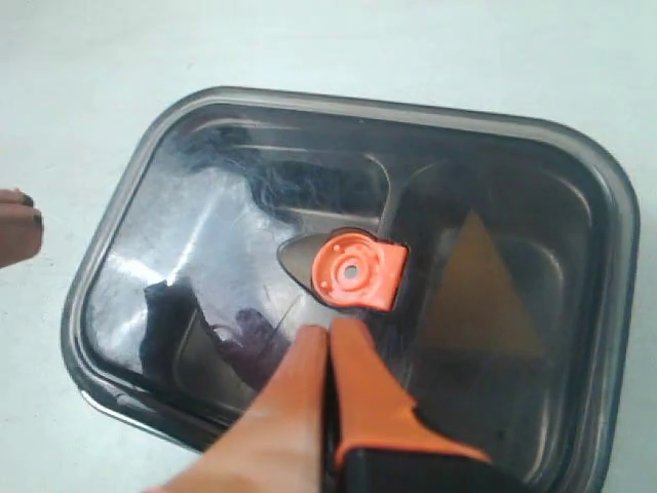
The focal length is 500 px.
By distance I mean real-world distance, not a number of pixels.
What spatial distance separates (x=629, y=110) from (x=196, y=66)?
29.8cm

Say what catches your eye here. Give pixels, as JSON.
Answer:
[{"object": "cheese", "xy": [479, 294]}]

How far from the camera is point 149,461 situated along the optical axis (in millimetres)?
261

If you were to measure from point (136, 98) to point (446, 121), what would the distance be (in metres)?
0.290

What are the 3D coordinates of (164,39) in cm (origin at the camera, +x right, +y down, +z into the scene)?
(-13.6, -15.5, 42.7)

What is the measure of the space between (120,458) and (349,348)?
222 mm

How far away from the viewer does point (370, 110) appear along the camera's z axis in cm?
20.9

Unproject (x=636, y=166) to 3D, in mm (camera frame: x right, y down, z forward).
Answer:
(153, -29, 252)

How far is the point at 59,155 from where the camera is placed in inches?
15.72

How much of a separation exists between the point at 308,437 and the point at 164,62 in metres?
0.398

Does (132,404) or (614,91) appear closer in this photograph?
(132,404)

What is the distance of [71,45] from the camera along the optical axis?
46.9 cm

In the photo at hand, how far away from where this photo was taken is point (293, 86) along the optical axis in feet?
1.159

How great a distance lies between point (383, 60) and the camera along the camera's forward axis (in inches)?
13.28

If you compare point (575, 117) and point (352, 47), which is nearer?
point (575, 117)

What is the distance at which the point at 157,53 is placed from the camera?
0.420m

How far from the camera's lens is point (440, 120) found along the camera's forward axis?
19.9cm

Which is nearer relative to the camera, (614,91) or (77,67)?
(614,91)
